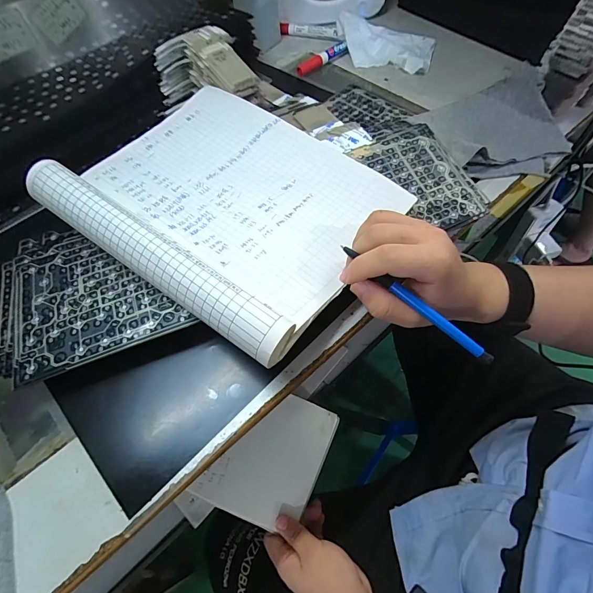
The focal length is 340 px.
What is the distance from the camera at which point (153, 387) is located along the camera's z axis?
0.952 ft

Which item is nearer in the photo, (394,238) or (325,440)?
(394,238)

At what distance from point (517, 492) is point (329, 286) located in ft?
0.909

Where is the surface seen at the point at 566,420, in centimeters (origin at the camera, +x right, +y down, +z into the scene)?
(26.0, 11.9, 32.8)

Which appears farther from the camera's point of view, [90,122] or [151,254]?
[90,122]

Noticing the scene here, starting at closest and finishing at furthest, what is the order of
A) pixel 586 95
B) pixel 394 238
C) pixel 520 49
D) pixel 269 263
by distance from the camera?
pixel 394 238 < pixel 269 263 < pixel 586 95 < pixel 520 49

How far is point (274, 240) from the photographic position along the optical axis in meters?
0.305

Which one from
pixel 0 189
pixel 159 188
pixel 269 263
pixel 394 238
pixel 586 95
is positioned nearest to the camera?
pixel 394 238

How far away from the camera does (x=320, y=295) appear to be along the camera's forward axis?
0.279 metres

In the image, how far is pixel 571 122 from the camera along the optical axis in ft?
1.442

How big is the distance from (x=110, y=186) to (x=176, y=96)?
195 mm

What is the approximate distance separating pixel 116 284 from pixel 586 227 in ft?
5.591

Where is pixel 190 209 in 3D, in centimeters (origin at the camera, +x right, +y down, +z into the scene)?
(-10.2, -8.4, 32.7)

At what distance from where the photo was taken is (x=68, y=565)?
226mm

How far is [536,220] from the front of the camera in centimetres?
79.0

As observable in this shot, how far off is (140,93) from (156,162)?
142 millimetres

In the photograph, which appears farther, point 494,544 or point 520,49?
point 520,49

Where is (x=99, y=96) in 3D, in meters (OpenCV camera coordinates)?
(-0.237, -0.242, 0.412)

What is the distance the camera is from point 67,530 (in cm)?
23.7

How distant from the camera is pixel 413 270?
24.0 cm

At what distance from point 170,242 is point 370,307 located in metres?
0.168

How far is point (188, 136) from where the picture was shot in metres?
0.385

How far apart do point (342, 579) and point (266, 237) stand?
357 millimetres
